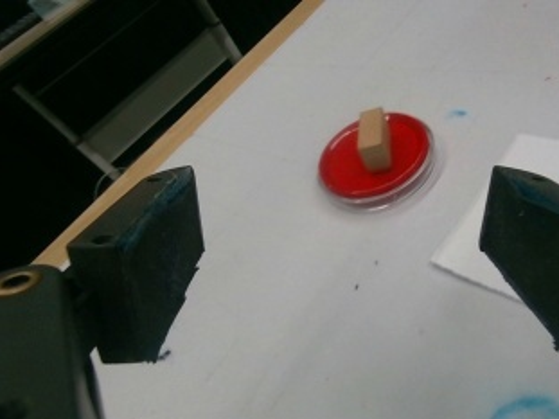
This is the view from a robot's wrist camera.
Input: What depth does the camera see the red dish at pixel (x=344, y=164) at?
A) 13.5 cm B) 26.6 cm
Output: B
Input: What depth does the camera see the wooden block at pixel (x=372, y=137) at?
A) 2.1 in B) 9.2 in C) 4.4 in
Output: B
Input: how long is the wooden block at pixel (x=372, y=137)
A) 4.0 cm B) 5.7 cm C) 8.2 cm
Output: A
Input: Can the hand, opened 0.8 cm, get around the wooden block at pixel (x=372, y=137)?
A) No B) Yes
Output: A
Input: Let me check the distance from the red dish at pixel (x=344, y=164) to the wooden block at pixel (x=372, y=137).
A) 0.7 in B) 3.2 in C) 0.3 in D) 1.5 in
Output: D
